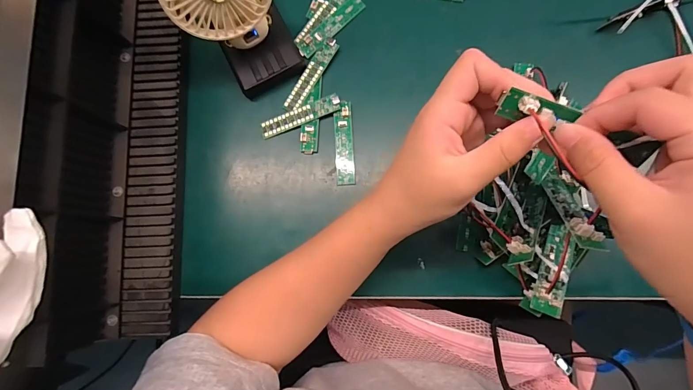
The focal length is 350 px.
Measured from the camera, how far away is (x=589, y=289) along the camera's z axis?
11.30 inches

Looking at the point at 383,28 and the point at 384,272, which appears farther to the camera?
the point at 383,28

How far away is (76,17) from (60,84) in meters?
0.060

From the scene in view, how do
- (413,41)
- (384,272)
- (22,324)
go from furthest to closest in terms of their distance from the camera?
1. (413,41)
2. (384,272)
3. (22,324)

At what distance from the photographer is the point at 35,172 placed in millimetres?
255

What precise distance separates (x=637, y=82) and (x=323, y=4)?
0.293 m

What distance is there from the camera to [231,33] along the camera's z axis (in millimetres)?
310

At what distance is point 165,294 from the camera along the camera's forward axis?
1.040ft

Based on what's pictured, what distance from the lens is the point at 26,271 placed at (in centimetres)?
18.3

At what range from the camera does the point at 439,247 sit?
0.320 m

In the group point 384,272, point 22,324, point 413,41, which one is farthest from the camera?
point 413,41

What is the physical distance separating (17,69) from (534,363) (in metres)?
0.477

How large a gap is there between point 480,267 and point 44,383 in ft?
2.330

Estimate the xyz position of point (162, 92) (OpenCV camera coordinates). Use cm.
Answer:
(-18.4, -10.2, 34.8)

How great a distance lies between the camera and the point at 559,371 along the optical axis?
14.80 inches

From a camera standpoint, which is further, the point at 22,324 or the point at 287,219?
the point at 287,219

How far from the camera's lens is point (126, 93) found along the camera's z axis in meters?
0.345

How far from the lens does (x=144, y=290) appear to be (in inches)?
12.62

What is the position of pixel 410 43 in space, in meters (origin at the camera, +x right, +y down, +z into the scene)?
(0.065, -0.154, 0.354)

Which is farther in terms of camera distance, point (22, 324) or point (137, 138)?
point (137, 138)

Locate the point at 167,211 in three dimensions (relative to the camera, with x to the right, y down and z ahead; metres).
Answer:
(-0.169, 0.016, 0.328)

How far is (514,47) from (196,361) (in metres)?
0.396

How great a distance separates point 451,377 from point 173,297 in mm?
271
